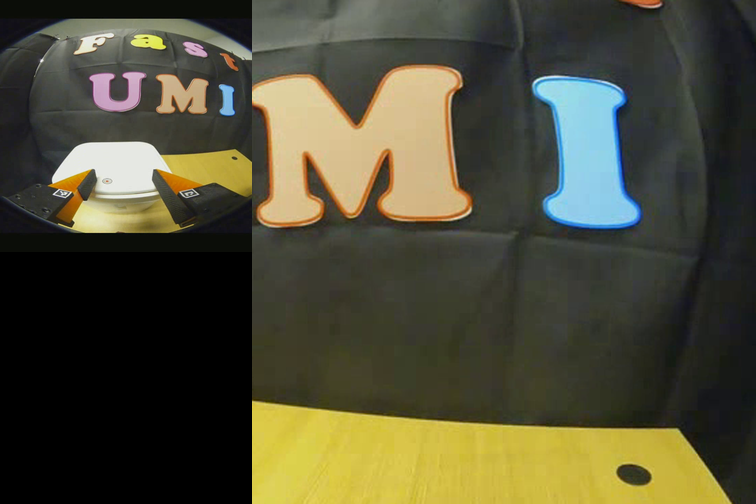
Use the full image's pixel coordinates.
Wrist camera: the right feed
**Compare pixel <293, 228> with the yellow bench near <384, 497>: which one is closer to the camera? Answer in JSON.**
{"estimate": "yellow bench near <384, 497>"}

**How distant is the yellow bench near <384, 497> from pixel <589, 301>? In cm, please. Answer in JSON.**
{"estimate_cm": 44.9}

**how far between pixel <409, 337> and pixel <578, 228>
In cm, please. Answer in JSON.**
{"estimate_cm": 33.1}

**Depth reading at pixel <409, 337>? In cm, please. Answer in JSON.**
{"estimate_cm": 67.6}

**So how far away from us is pixel <578, 228> in this picture? In cm, please. Answer in JSON.**
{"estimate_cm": 69.7}

**Pixel <665, 352> is how far from the camera? In cm, please. Answer in JSON.**
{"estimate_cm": 72.9}

**Could you estimate how far pixel <260, 121> is from the camera? In cm, please. Answer in JSON.**
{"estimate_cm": 62.9}

